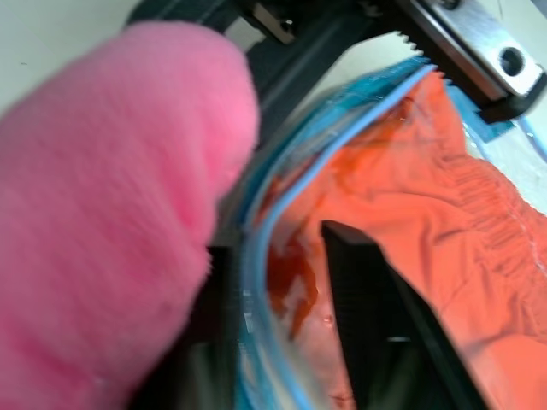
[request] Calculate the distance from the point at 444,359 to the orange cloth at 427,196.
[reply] The direct distance between the point at 444,359 and the orange cloth at 427,196 works out to 9.6 centimeters.
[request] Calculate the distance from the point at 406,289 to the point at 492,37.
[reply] The direct distance between the point at 406,289 and the point at 492,37 works out to 6.3 centimeters.
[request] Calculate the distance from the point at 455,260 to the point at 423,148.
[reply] The direct distance between the point at 455,260 and the point at 423,148 works out to 5.0 centimeters.
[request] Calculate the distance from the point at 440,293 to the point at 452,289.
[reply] The direct distance between the point at 440,293 and the point at 452,289 works out to 0.8 centimeters.
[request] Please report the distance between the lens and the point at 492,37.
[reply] The range from the camera to the point at 492,37 is 7.9 centimeters.
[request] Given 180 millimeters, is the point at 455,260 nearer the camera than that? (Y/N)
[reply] Y.
